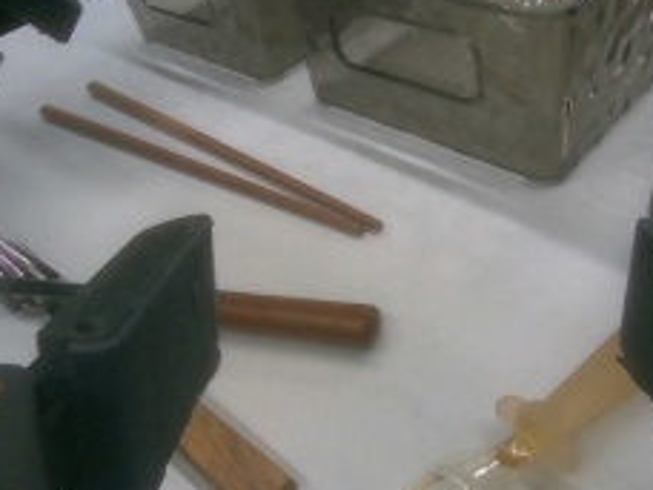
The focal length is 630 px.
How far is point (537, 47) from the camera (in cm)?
21.9
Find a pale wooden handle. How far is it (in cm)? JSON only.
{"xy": [236, 465], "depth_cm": 18.0}
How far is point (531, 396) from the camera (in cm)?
19.2
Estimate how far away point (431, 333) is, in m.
0.216
